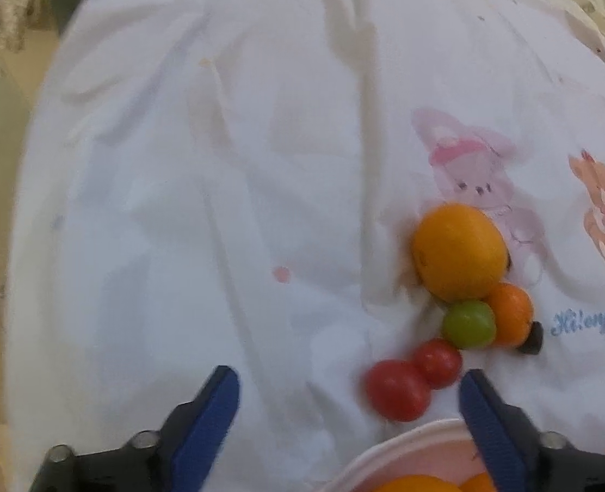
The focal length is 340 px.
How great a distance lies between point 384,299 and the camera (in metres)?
0.19

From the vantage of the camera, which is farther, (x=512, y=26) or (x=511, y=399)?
(x=512, y=26)

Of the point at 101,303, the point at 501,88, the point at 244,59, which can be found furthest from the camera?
the point at 501,88

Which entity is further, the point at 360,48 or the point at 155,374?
the point at 360,48

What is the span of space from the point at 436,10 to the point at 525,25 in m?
0.19

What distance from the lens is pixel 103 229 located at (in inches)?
6.33

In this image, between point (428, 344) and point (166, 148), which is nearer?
point (428, 344)

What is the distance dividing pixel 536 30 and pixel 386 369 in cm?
56.5

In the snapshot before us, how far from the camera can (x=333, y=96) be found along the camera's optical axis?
232 mm

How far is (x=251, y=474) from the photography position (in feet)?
0.46

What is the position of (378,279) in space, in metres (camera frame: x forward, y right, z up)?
(0.194, 0.045, -0.020)

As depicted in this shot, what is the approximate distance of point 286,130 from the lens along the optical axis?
8.56 inches

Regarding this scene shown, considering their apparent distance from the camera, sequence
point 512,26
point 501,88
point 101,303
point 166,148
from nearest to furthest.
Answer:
point 101,303, point 166,148, point 501,88, point 512,26

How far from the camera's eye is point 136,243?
16.8 cm

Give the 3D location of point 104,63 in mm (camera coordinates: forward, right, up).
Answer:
(204, -162, 148)

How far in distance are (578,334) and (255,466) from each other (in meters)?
0.25

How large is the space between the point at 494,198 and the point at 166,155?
0.769ft

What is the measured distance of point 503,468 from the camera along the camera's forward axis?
61mm

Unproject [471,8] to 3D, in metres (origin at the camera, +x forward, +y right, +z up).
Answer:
(0.335, 0.214, 0.340)

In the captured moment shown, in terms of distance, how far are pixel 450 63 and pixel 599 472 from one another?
345 mm

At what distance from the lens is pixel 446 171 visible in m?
0.23

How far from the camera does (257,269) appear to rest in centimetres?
18.1

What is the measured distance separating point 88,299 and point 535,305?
282mm
